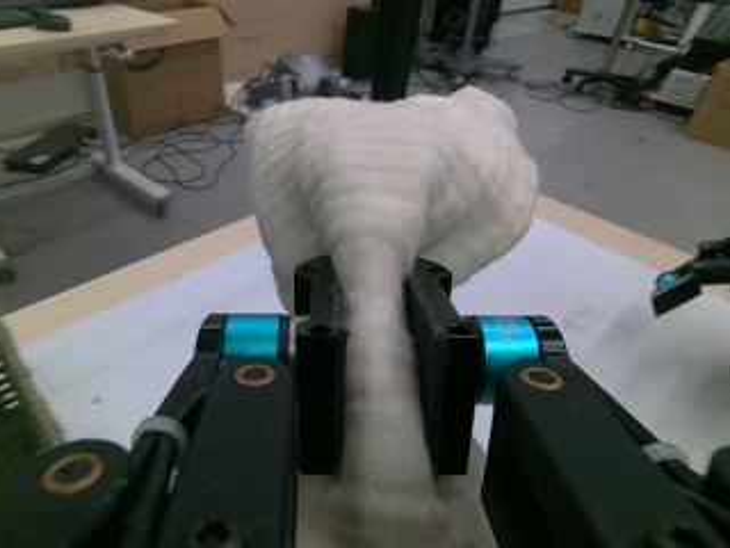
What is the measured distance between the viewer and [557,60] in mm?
3833

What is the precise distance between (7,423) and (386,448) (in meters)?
0.350

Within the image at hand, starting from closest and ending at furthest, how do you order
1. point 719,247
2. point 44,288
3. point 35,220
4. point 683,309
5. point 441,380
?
point 441,380 < point 719,247 < point 683,309 < point 44,288 < point 35,220

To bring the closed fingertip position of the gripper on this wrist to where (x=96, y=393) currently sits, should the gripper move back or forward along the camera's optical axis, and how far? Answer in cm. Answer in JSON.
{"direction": "forward", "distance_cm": 23.9}

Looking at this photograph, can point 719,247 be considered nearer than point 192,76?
Yes

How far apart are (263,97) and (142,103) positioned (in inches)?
25.66

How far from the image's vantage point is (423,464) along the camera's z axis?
0.082 meters

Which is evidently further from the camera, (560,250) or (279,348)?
(560,250)

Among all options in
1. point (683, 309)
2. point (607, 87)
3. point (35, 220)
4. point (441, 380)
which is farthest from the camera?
point (607, 87)

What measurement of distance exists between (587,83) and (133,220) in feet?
10.008

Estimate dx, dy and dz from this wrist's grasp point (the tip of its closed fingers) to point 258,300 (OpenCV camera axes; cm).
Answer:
(-9.9, 1.7, 34.3)

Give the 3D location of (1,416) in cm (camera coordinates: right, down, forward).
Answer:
(-25.1, 9.9, 31.7)

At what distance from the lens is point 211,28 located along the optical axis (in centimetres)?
223.1

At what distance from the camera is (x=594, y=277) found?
541 mm

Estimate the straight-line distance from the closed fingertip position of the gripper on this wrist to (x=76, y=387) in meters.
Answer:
0.335

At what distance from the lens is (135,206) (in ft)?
5.737

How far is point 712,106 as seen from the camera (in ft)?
9.018

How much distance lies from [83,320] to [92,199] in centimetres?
158.4

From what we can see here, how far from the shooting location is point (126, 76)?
205.6 centimetres

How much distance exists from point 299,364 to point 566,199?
2.214m

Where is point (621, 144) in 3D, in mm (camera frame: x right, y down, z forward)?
(1309, -662, 2659)

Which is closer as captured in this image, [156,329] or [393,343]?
[393,343]

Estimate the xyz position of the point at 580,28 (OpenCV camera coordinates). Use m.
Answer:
(1.805, -2.070, 4.330)

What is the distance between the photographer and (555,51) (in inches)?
159.40

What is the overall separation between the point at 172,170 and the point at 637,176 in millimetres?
2069

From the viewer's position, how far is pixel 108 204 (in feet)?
5.735

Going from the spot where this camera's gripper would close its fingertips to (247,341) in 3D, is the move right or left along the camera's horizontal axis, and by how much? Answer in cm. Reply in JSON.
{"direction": "left", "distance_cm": 1.9}
